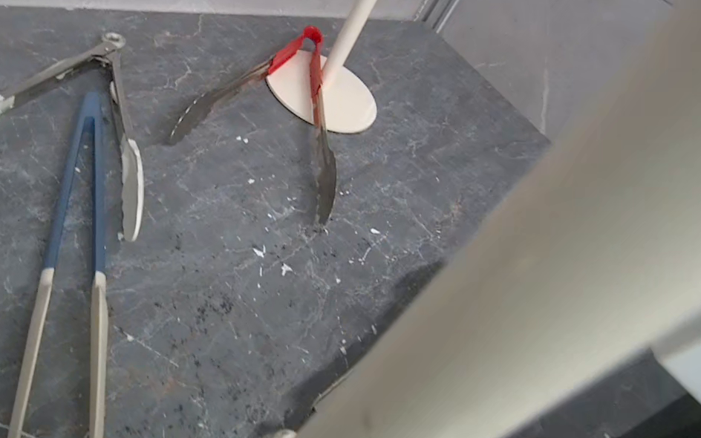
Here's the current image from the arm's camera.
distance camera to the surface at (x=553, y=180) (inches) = 2
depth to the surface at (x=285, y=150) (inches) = 19
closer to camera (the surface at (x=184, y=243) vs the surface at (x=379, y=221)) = surface at (x=184, y=243)
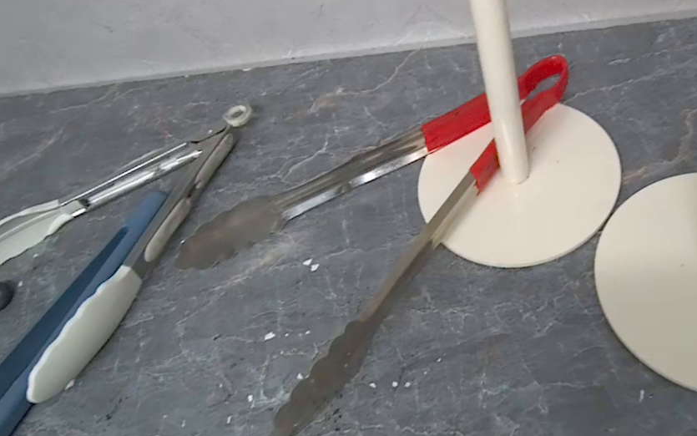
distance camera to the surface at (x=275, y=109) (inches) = 20
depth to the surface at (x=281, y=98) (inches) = 20
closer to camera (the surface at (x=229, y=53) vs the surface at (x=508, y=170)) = surface at (x=508, y=170)
